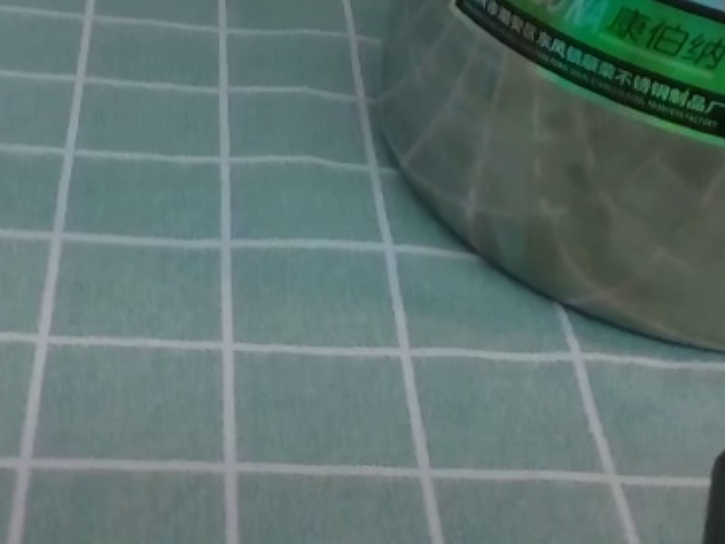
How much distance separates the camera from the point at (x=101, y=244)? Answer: 0.362 m
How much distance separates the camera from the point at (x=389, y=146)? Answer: 0.425 m
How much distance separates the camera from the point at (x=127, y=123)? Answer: 0.411 m
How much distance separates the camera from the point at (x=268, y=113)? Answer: 0.429 m
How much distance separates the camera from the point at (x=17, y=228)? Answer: 0.361 m
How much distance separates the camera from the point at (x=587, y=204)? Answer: 0.340 m
